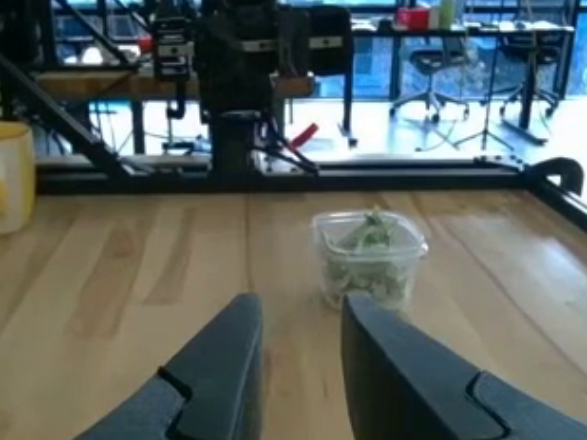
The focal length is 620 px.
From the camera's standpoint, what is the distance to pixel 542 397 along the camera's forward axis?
15.47 inches

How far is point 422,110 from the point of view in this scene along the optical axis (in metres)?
4.39

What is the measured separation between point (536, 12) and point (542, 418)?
4.76 m

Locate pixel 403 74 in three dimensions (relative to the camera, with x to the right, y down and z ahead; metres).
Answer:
(0.744, -0.990, 4.285)

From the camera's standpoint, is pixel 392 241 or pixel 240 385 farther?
pixel 392 241

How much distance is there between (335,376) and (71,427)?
0.544 feet

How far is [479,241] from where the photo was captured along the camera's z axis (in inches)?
24.87

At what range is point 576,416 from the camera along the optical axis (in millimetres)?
376

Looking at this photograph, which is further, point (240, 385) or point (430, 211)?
point (430, 211)

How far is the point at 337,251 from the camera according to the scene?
47.2 cm

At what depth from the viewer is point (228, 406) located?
0.219 ft

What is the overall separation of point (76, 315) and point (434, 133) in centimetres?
360.0

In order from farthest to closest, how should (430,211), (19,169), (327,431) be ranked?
1. (430,211)
2. (19,169)
3. (327,431)

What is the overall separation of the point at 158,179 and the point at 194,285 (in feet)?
0.85

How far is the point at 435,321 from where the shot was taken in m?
0.48

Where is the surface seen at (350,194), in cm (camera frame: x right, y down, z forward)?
(6.8, -3.1, 76.2)

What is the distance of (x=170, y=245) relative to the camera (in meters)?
0.60

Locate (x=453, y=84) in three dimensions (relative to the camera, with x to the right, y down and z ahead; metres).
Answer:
(1.057, -0.906, 4.209)

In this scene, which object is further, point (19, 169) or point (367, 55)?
point (367, 55)

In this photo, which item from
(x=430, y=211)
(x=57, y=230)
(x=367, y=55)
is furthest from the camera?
(x=367, y=55)

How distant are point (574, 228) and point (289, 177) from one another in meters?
0.32

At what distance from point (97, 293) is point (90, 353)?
9.1 cm

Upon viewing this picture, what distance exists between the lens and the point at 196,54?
57.5 centimetres
